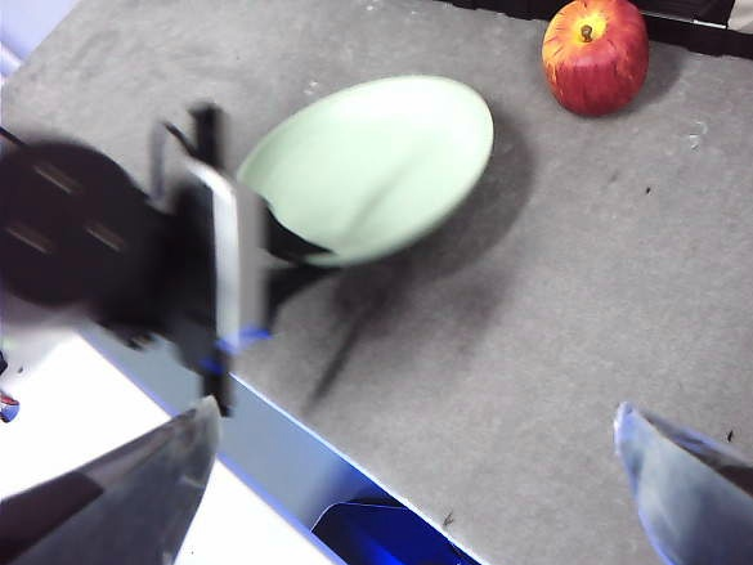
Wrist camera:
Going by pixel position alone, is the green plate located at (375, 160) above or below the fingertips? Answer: above
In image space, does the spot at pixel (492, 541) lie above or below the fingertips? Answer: below
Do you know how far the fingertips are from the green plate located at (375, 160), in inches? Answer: 14.1
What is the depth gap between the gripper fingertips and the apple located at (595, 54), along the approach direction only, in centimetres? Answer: 28.4
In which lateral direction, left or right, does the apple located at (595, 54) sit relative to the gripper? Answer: right
